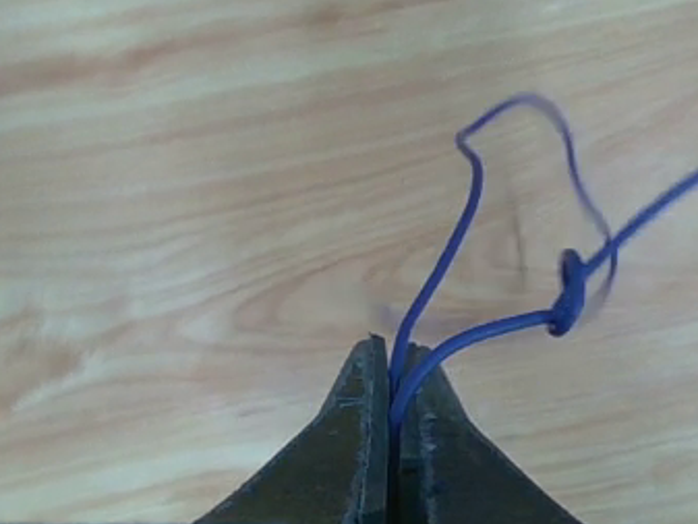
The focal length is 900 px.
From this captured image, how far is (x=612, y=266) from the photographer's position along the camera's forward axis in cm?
28.4

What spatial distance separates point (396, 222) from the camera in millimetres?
280

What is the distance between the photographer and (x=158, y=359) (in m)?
0.285

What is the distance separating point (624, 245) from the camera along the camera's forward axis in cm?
28.3

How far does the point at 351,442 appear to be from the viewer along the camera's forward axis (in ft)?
0.325

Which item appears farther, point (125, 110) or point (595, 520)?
point (595, 520)

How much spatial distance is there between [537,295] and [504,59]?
0.075 metres

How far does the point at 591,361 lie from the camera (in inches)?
11.40

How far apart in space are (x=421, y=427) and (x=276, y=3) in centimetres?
19.2

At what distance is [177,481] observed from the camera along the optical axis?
293 mm

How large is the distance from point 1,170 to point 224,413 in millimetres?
100

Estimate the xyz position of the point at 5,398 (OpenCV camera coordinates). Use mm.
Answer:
(-107, 43, 286)

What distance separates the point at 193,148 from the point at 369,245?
0.061 metres

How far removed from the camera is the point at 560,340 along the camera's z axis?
288mm

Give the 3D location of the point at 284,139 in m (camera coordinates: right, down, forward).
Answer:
(-0.019, -0.037, 0.274)

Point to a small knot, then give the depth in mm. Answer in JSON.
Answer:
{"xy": [566, 295], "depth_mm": 285}

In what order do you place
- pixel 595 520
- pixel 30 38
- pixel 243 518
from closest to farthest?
pixel 243 518 < pixel 30 38 < pixel 595 520

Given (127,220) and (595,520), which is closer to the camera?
(127,220)
